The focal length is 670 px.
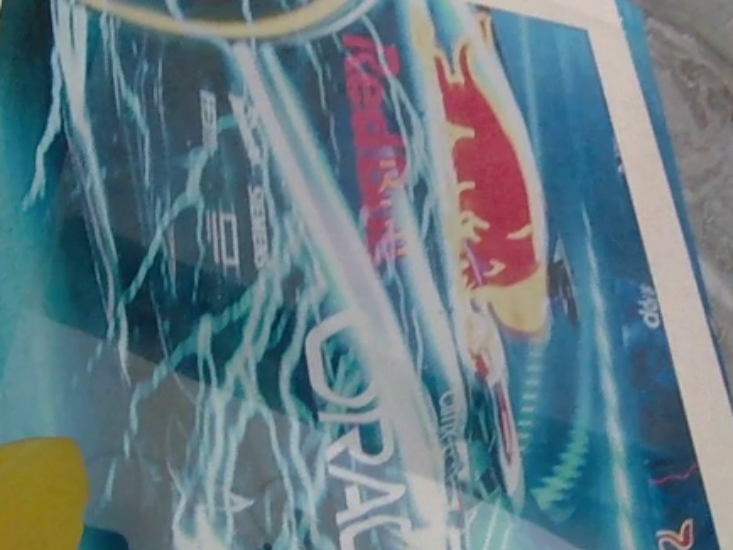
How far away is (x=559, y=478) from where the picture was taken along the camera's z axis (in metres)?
0.233

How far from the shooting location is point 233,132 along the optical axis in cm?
23.7

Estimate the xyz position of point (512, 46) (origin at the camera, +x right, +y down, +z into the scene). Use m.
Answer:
(0.069, -0.109, 0.305)

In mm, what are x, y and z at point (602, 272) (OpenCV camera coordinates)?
(99, -1, 274)

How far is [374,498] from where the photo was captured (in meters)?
0.209

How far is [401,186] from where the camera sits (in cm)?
25.4

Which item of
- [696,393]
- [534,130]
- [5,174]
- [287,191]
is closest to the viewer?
[5,174]

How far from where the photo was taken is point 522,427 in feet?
0.772

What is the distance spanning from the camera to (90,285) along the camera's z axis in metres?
0.203

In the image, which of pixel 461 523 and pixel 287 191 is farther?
pixel 287 191

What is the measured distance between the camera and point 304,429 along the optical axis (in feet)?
0.686

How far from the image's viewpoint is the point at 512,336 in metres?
0.247

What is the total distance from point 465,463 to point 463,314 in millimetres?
52

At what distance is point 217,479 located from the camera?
196mm

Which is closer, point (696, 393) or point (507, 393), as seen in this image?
point (507, 393)

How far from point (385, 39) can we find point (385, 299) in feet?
0.388

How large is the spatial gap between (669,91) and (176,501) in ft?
0.997

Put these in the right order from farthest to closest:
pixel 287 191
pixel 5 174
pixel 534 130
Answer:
pixel 534 130 > pixel 287 191 > pixel 5 174

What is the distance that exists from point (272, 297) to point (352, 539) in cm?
7.8

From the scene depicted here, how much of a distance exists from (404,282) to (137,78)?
0.389ft

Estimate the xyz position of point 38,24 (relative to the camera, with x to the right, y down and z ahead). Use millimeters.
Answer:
(-113, -86, 226)

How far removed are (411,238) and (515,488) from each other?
9.4cm

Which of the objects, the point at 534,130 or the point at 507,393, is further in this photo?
the point at 534,130
